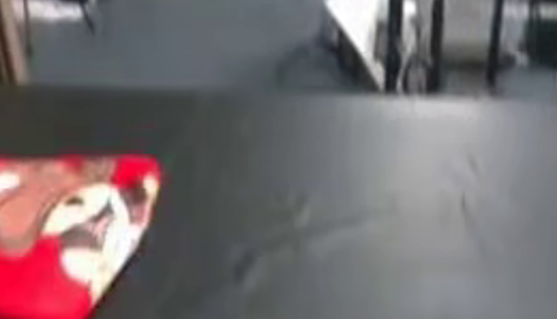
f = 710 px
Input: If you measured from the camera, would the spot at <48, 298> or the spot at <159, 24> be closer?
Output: The spot at <48, 298>.
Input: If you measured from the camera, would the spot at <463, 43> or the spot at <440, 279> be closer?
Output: The spot at <440, 279>.
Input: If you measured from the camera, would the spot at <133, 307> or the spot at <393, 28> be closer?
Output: The spot at <133, 307>.
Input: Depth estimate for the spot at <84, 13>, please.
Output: Roughly 4.67 m.
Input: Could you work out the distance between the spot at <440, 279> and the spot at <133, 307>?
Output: Roughly 0.19 m.
